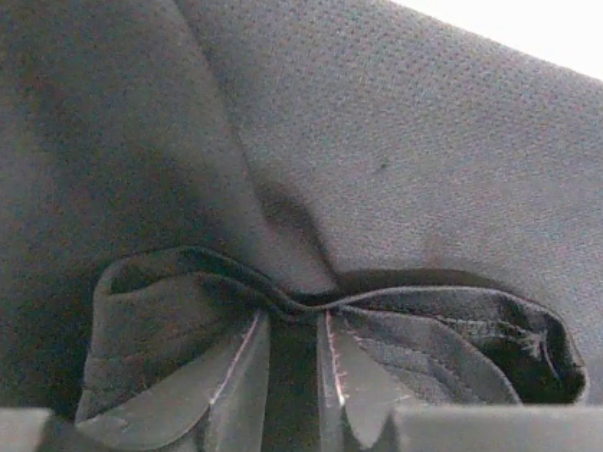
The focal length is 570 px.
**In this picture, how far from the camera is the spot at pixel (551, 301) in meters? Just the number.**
0.151

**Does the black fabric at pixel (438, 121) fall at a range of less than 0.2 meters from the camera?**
yes

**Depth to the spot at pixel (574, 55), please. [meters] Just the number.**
0.131

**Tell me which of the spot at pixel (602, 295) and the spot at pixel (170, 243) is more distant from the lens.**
spot at pixel (602, 295)

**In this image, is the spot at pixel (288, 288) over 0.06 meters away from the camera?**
yes

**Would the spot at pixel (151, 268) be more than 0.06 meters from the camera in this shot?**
yes

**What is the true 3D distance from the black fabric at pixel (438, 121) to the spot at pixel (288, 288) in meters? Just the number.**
0.052

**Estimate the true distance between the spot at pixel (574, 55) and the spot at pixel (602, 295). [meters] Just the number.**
0.065

